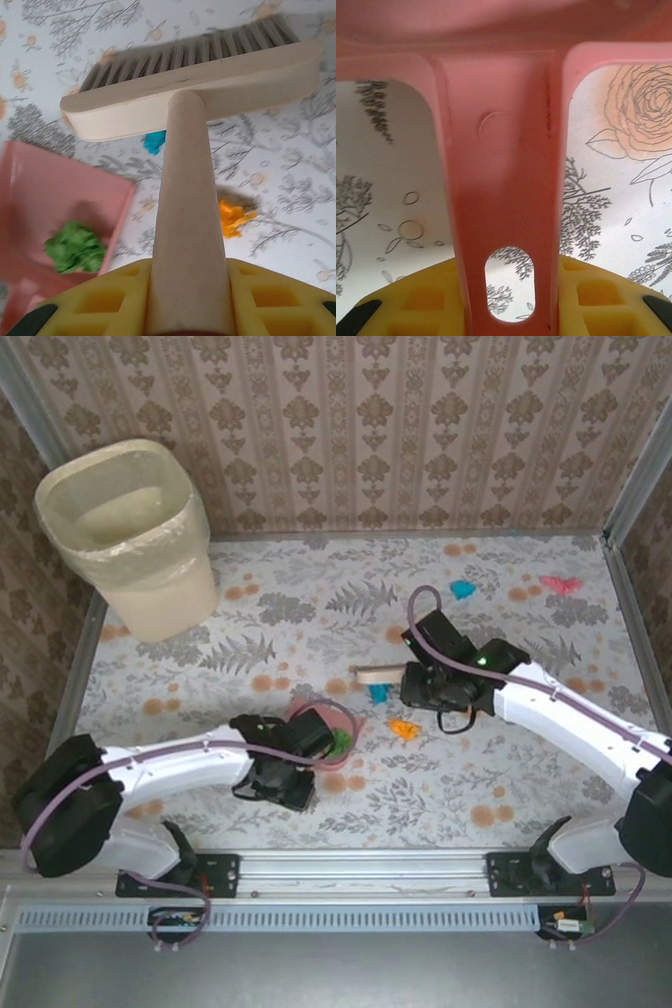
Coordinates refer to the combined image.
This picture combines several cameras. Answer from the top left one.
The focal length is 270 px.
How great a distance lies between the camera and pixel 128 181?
9.88 inches

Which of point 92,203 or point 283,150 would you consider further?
point 92,203

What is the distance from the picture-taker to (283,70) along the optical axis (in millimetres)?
136

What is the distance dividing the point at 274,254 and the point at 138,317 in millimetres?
176

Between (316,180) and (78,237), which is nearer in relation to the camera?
(316,180)

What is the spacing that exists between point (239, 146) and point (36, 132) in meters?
0.202

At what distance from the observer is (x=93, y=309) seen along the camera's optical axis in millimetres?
76

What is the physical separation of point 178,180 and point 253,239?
147 millimetres

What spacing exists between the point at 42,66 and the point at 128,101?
173 mm

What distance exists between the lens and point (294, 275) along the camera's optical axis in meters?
0.208

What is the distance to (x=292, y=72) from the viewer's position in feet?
0.447

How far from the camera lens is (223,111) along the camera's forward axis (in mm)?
151

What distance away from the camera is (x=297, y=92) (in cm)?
14.2

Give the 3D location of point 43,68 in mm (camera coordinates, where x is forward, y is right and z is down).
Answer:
(275, -123, -97)

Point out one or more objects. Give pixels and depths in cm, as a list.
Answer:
- brush (190,77): 14.8 cm

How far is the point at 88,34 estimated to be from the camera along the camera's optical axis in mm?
256

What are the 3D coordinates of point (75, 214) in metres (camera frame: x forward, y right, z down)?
(0.272, -0.090, 0.045)

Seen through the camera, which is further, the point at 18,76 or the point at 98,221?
the point at 18,76
